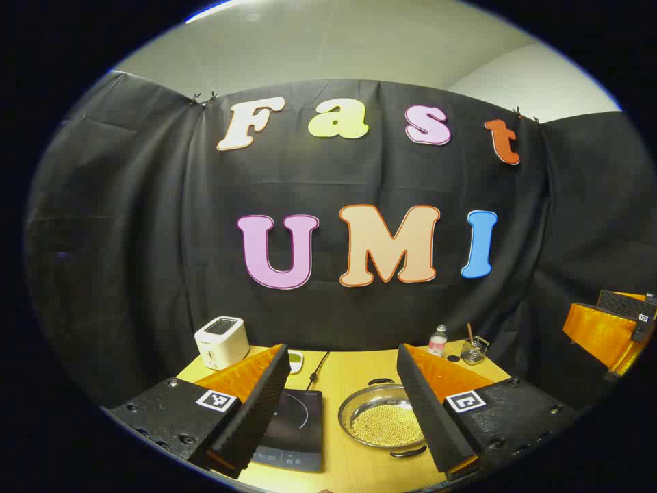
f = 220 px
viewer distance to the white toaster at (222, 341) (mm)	561
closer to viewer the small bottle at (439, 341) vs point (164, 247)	small bottle at (439, 341)
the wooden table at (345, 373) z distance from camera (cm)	62.4
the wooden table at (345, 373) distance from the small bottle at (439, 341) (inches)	13.3
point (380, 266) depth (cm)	70.0
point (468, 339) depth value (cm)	63.9
